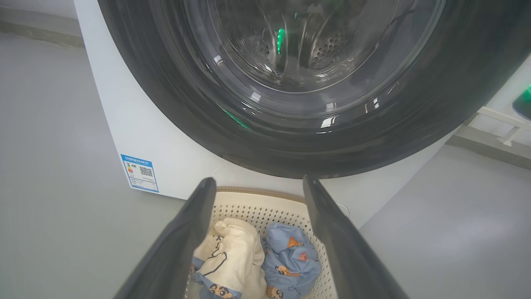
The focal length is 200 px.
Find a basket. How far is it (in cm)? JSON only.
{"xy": [262, 208], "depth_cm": 45.7}
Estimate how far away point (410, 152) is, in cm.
29.6
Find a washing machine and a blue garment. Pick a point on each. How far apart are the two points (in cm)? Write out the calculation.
Washing machine: at (262, 91), depth ≈ 33.5 cm
Blue garment: at (292, 266), depth ≈ 39.1 cm
Gap in the image plane ≈ 32.2 cm
Depth gap = 39.1 − 33.5 = 5.6 cm
Total distance = √(gap in the image plane² + depth gap²) = √(32.2² + 5.6²) = 32.7 cm
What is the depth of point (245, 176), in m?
0.43
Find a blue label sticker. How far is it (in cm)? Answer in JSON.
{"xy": [139, 167], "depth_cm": 44.4}
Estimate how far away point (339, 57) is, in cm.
30.4
